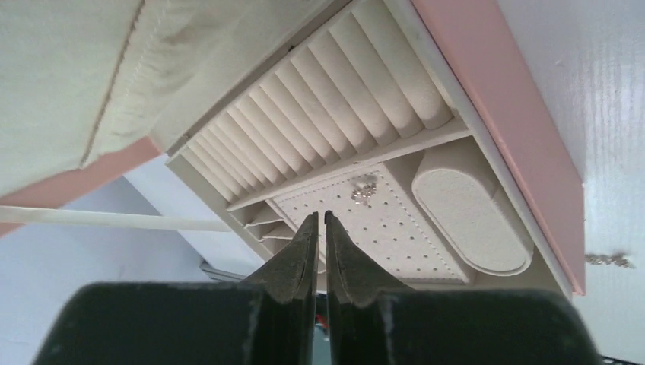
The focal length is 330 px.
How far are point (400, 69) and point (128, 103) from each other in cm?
11.7

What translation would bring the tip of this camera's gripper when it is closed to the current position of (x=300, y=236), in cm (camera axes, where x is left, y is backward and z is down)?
(0.7, 3.6, 0.2)

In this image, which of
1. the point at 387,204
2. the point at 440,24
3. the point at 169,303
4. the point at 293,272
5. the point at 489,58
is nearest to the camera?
the point at 169,303

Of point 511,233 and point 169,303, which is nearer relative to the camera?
point 169,303

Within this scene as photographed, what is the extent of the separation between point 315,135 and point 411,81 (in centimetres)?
6.5

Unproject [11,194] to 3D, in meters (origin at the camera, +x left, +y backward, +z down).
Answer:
(0.187, -0.193, 0.007)

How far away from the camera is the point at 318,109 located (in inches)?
6.51

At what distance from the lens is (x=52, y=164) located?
19.1 centimetres

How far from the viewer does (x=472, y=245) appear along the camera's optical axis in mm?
155

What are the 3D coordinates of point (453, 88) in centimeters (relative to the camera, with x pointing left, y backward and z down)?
(-4.4, -11.1, -3.2)

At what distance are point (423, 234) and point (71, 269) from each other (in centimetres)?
64.2

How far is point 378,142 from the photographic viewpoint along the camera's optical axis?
161mm

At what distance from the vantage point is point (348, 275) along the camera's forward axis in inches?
3.17

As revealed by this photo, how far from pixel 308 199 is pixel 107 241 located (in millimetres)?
570

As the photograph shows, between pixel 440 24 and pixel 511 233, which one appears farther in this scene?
pixel 511 233

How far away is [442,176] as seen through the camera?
13.6cm

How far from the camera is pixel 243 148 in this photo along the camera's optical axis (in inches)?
8.55

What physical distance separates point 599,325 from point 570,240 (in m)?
0.192

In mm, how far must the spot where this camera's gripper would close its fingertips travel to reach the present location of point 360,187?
42

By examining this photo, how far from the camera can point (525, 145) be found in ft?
0.451

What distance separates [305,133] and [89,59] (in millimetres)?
100

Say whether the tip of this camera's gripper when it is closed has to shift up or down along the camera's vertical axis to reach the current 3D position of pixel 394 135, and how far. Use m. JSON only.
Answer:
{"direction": "up", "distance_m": 0.039}

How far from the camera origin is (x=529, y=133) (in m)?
0.145

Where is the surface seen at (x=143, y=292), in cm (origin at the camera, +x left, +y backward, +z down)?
(1.8, -3.3, 1.1)

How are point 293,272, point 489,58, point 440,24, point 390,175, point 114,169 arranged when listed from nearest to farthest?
1. point 293,272
2. point 440,24
3. point 489,58
4. point 390,175
5. point 114,169

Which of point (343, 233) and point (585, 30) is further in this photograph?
point (585, 30)

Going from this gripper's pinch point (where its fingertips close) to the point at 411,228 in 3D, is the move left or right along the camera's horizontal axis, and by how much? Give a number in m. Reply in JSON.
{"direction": "right", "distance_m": 0.050}
